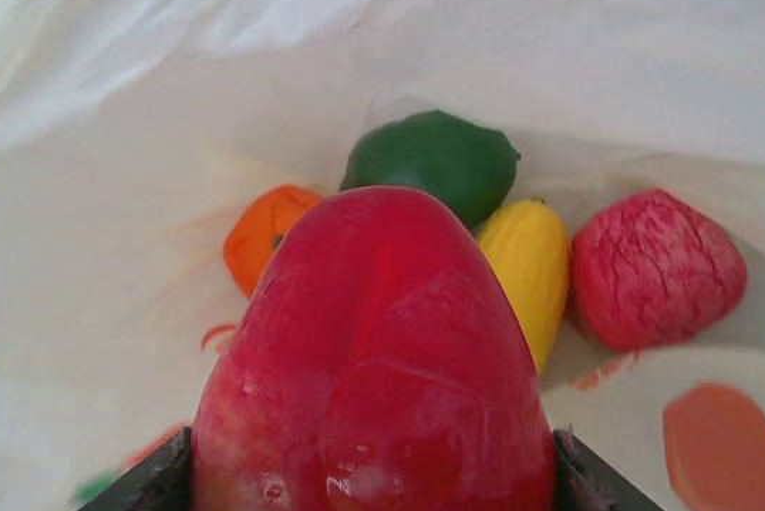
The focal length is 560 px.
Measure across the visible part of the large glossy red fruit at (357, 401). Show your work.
Physical size ≈ 5.2 cm
Opposite edges: (201, 401), (539, 401)
Size in the image = 539 - 201 = 338 px
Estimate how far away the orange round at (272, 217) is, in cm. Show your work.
Physical size ≈ 5.2 cm
Opposite edges: (232, 275), (295, 187)
Size in the image = √((295 - 232)² + (275 - 187)²) = 108 px
Distance = focal length × physical size / size in the image = 560 × 5.2 / 108 = 27.0 cm
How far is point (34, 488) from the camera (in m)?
0.32
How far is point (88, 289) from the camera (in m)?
0.36
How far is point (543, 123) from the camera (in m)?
0.32
